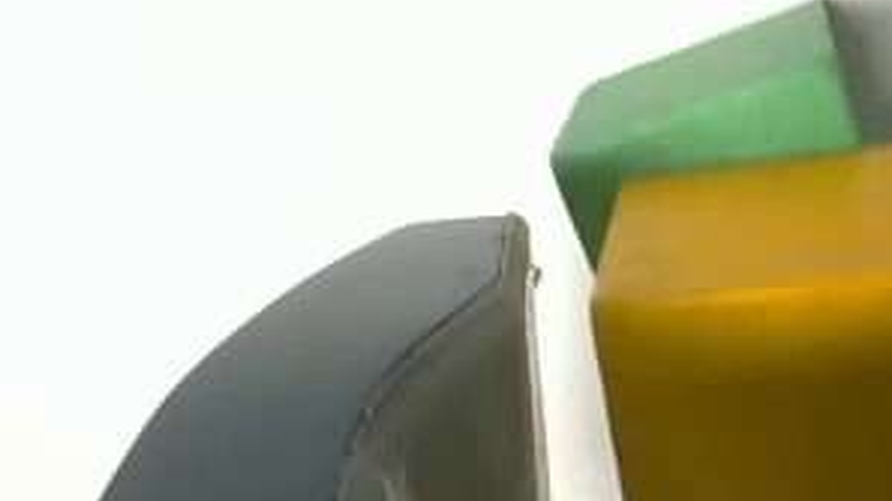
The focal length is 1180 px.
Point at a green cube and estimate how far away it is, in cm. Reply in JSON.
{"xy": [716, 127], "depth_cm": 15.1}
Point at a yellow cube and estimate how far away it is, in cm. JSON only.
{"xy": [797, 385], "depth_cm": 11.6}
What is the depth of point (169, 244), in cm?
21.9
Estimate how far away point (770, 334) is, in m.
0.115
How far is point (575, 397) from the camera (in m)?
0.218
